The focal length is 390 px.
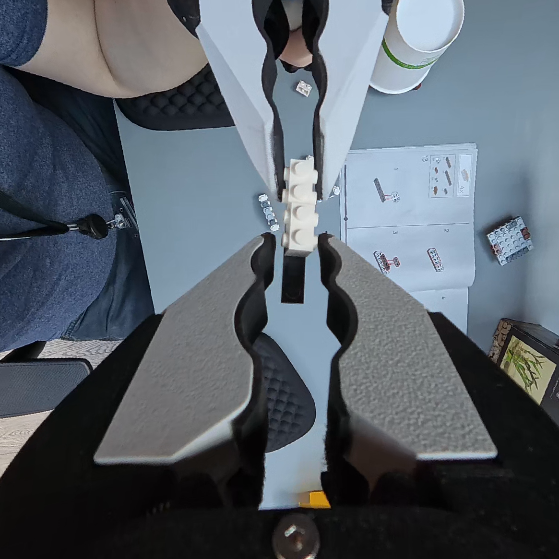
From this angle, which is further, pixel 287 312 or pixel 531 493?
pixel 287 312

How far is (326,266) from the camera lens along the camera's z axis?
0.12m

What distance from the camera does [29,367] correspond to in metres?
0.63

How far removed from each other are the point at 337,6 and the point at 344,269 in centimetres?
9.0

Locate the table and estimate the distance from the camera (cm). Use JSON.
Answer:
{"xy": [191, 189], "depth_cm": 50.0}

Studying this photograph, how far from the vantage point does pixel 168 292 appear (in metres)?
0.54

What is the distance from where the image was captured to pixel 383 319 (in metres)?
0.09

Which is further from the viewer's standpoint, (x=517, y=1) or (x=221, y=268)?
(x=517, y=1)

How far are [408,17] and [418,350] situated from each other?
36.3 cm

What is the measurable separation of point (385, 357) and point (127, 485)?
2.06 inches

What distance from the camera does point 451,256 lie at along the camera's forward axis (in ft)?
1.64

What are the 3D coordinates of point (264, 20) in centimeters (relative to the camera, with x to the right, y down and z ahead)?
(-0.5, -9.6, 14.1)

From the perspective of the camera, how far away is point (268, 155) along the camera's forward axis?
0.428 feet

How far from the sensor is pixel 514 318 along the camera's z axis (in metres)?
0.54

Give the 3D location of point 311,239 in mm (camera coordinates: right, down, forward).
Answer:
(11, -13, 126)

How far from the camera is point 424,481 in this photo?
0.204 ft

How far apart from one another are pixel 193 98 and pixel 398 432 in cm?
47.0
